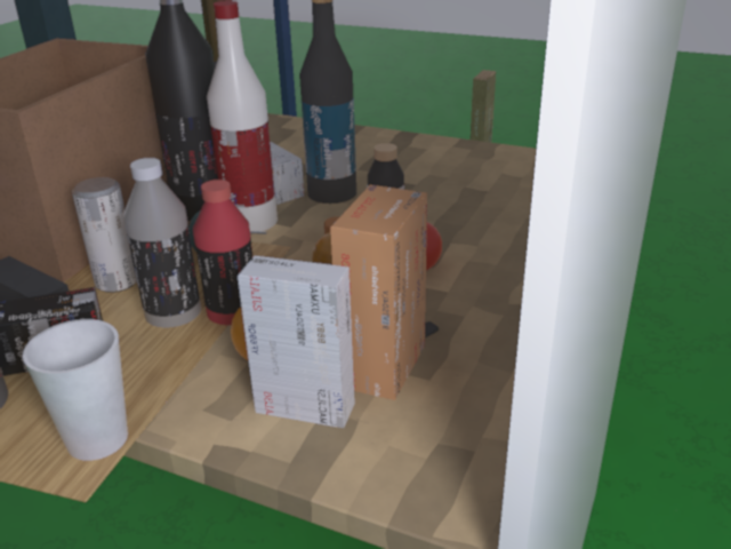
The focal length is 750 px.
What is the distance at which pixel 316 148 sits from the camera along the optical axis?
1.085 m

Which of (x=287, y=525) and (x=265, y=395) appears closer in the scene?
(x=265, y=395)

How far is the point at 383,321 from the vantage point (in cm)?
69.4

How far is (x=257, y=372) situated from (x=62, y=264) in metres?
0.383

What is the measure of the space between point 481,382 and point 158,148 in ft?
1.990

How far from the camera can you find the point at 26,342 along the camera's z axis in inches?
30.45

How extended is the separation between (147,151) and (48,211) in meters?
0.204

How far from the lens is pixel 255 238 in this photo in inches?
40.85

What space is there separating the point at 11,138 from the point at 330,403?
0.490m

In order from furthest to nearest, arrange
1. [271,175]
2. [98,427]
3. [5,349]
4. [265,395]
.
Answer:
1. [271,175]
2. [5,349]
3. [265,395]
4. [98,427]

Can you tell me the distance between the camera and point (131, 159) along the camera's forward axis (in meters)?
1.036

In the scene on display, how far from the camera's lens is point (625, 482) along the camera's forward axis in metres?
1.648

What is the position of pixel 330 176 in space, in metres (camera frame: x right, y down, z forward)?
(-0.051, -0.143, 1.104)

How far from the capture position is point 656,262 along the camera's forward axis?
8.060 feet

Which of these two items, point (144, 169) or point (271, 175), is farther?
point (271, 175)

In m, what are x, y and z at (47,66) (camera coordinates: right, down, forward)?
(-0.473, -0.308, 1.117)

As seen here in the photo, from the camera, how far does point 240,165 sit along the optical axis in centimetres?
99.9
